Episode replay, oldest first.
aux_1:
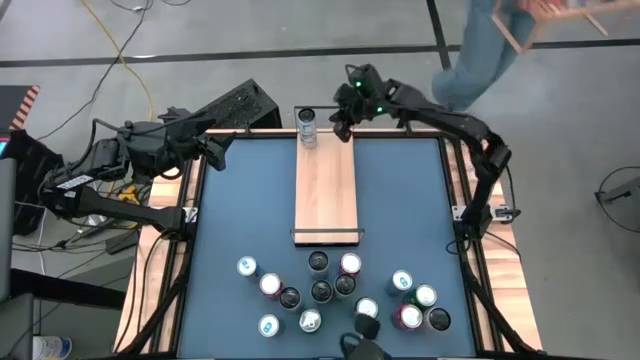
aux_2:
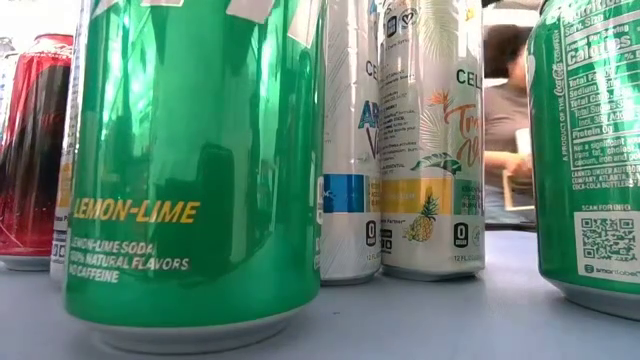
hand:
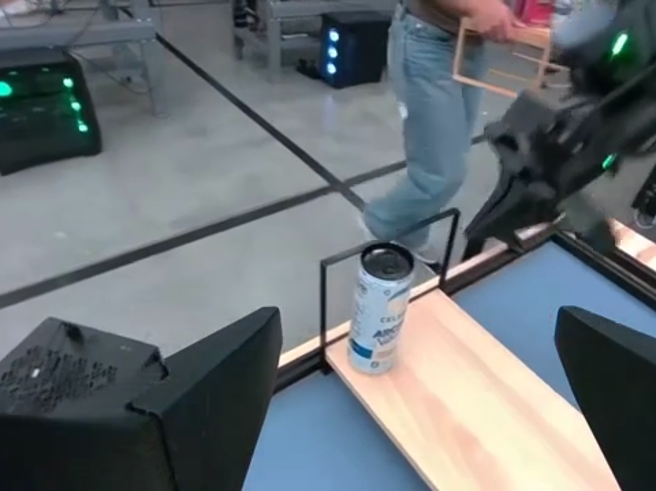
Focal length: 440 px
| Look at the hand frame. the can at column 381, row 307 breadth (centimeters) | 5.4 |
